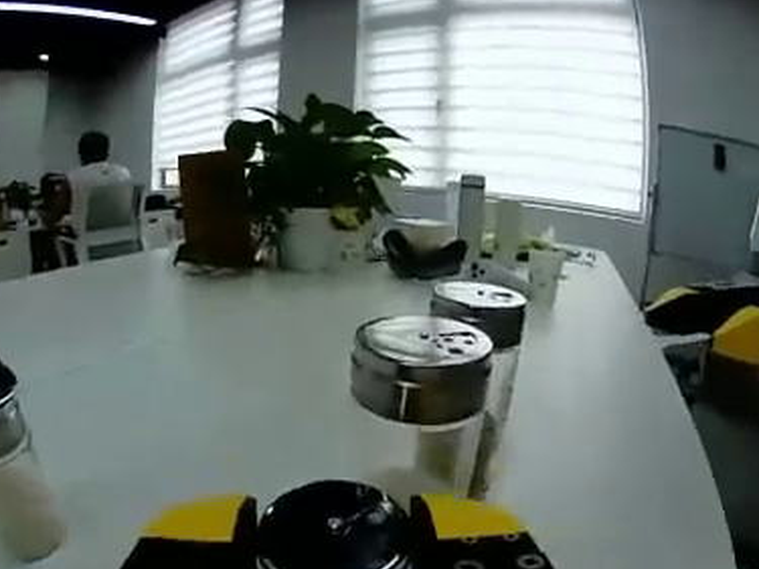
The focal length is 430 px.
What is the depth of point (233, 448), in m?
0.28
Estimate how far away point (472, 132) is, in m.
2.11
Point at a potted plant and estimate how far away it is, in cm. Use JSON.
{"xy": [316, 165], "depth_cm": 80.6}
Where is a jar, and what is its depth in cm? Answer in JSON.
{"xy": [488, 306], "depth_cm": 20.2}
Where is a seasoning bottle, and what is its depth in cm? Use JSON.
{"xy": [419, 367], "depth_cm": 13.4}
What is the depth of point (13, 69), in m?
3.10
